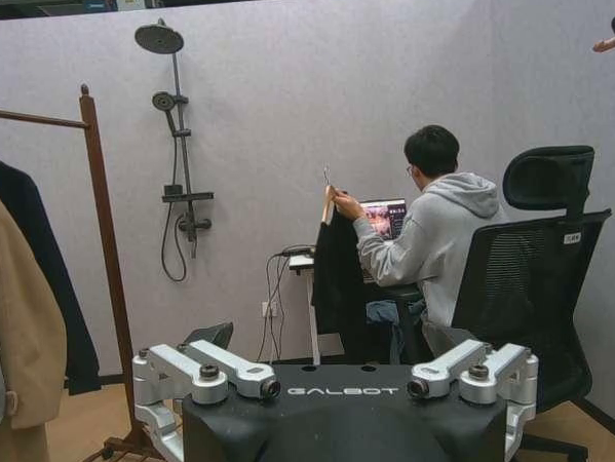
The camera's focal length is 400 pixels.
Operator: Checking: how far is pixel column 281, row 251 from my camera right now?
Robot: It's roughly 244.8 cm from the lens.
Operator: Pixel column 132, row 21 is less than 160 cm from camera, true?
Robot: no
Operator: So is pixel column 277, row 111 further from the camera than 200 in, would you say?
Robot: no
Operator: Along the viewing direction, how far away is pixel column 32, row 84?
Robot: Somewhere near 236.0 cm.
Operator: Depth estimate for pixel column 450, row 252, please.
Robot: Its depth is about 132.1 cm.
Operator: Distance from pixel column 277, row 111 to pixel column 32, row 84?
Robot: roughly 144.3 cm
